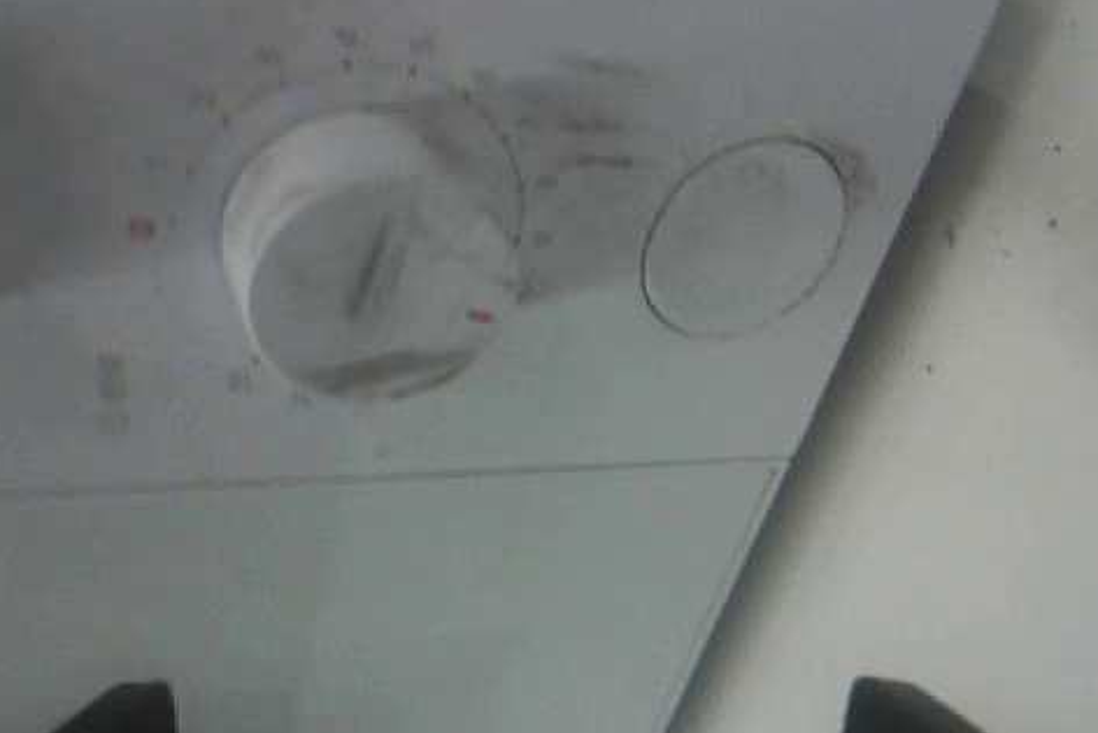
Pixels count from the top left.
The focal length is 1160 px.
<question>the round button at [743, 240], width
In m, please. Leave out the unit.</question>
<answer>0.03</answer>
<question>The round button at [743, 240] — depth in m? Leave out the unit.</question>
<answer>0.18</answer>
